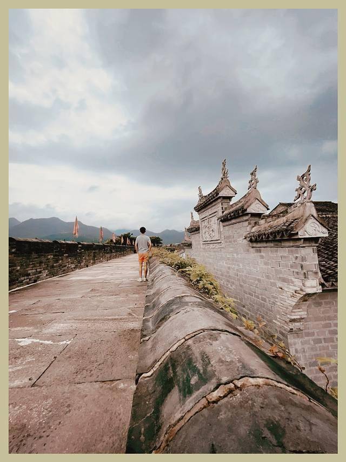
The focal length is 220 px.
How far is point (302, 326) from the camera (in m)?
3.55
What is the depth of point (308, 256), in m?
3.23
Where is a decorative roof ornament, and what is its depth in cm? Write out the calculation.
Pixel: (304, 188)
Edges: (299, 205), (309, 165)
Span in the image = sqrt((309 - 299)^2 + (205 - 165)^2) = 41 px
True span ≈ 65.0 cm
Depth = focal length * true span / span in the image = 220 * 65.0 / 41 = 348.8 cm
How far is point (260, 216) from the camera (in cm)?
468.5
